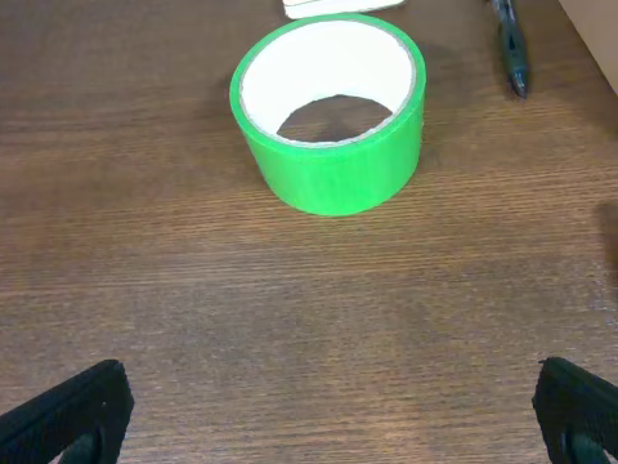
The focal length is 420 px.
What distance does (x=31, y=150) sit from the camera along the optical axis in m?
0.272

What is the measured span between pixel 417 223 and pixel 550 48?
5.63 inches

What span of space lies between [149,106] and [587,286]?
0.264 meters

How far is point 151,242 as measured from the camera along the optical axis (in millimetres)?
224

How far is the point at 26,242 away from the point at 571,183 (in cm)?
28.8

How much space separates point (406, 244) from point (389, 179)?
3.2 cm

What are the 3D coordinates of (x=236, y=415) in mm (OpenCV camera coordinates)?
(-30, 77, 176)

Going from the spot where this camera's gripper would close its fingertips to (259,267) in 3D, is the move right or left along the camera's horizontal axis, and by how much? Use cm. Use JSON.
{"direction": "left", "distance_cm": 3.0}

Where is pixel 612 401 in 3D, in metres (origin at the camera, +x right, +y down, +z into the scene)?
(0.053, 0.029, 0.068)

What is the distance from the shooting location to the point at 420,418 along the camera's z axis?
0.162 m

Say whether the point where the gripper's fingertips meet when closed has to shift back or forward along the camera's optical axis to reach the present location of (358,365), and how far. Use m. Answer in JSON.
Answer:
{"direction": "forward", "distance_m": 0.081}

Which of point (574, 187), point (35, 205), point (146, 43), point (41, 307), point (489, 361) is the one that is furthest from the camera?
point (146, 43)

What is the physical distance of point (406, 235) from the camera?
0.199 meters

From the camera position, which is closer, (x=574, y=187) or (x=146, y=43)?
(x=574, y=187)

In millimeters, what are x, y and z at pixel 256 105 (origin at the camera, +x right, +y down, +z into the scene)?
(-25, -61, 205)

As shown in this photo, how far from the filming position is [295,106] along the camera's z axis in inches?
9.63

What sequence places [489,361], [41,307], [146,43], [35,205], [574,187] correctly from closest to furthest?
[489,361], [574,187], [41,307], [35,205], [146,43]

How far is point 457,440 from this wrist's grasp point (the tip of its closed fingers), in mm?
92

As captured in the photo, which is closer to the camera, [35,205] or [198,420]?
[198,420]

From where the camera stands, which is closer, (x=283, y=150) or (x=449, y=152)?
(x=283, y=150)

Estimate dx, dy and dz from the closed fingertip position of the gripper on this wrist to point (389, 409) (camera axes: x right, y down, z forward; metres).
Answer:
(0.027, 0.037, 0.071)

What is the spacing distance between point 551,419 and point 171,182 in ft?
0.697

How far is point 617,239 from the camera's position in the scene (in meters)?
0.179

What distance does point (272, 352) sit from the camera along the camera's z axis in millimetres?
186

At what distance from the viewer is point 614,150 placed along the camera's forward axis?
0.655 ft

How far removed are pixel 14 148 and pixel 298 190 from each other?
0.199 meters

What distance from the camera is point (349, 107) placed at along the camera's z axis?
0.797 ft
